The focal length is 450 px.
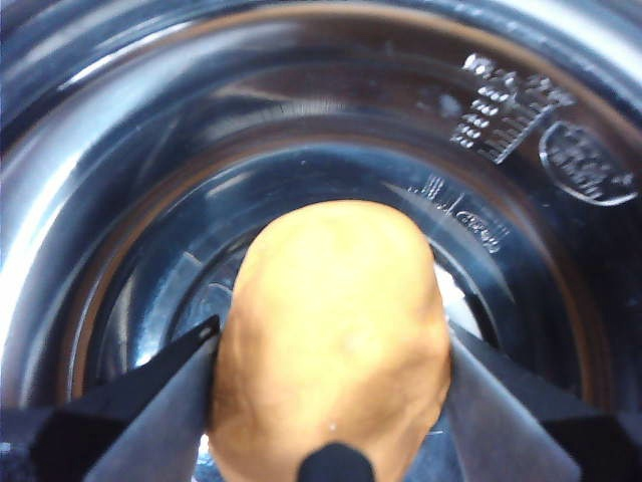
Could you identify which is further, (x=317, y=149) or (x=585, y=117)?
(x=317, y=149)

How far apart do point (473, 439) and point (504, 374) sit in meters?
0.019

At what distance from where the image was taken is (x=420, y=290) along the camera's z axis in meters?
0.115

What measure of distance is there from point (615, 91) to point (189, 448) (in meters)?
0.129

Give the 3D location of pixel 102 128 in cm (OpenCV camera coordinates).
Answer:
(-6.0, -3.0, 12.0)

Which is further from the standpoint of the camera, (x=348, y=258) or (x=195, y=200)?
(x=195, y=200)

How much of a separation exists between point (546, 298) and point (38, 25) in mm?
158

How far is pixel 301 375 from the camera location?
9.9 cm

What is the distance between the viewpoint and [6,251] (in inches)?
4.62

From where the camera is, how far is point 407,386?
0.354 feet

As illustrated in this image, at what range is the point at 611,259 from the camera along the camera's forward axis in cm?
12.6

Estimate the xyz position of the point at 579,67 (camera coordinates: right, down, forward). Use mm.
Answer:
(57, -39, 104)

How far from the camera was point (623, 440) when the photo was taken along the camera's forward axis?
74 millimetres

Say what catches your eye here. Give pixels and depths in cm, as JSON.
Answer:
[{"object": "potato", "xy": [331, 351], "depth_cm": 10.1}]

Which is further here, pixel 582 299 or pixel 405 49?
pixel 582 299

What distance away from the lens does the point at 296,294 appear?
0.108 m

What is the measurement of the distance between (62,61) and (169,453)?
0.301 feet

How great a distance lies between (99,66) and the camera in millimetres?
110
